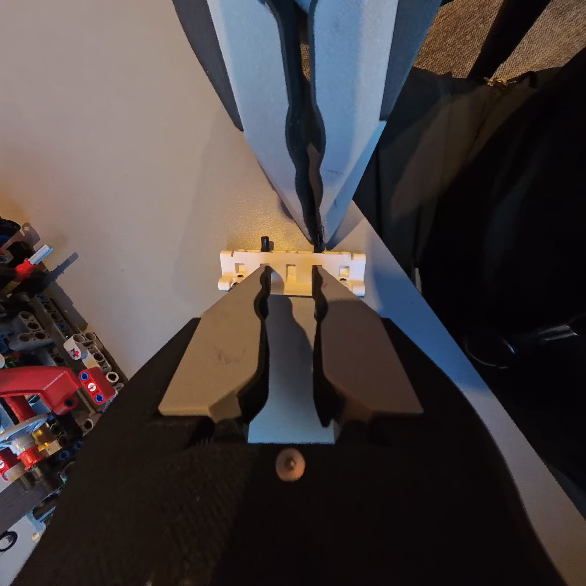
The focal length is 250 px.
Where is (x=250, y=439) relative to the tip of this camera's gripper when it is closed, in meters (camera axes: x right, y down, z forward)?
(-0.028, 0.110, 0.007)

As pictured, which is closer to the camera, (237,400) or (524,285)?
(237,400)

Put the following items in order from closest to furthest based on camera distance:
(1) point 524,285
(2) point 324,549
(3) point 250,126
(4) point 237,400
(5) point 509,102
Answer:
1. (2) point 324,549
2. (4) point 237,400
3. (3) point 250,126
4. (1) point 524,285
5. (5) point 509,102

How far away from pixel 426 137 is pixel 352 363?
262mm

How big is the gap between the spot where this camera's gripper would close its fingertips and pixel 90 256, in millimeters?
142

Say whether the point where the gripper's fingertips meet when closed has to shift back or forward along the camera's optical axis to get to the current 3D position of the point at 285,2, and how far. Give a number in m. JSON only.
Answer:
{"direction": "back", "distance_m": 0.068}

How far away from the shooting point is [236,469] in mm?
49

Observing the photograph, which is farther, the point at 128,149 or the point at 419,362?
the point at 128,149

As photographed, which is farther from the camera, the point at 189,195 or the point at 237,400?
the point at 189,195

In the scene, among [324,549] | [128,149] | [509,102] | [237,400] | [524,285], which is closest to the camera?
[324,549]

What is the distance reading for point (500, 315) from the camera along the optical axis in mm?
163

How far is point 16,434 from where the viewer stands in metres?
0.117

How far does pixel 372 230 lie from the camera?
0.153 m

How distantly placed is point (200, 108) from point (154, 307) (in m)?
0.137

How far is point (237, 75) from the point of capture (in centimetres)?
9.5

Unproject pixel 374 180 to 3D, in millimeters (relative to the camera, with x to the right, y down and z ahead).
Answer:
(82, -114, 248)

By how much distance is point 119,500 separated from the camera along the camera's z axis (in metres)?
0.045

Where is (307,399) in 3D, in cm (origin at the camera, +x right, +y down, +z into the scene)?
(0.9, 6.7, 15.6)

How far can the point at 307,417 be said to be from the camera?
0.511ft

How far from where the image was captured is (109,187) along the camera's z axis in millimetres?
170

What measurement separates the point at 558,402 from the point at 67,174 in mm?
353

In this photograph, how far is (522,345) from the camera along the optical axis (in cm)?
15.3

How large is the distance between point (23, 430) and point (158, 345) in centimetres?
6.9

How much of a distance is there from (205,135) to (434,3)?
138 mm

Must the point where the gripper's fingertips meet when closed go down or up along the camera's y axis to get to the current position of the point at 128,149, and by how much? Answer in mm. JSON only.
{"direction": "up", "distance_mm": 84}

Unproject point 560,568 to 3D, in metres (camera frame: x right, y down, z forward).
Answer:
(0.152, 0.156, 0.140)

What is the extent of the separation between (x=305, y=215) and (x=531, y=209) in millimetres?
138
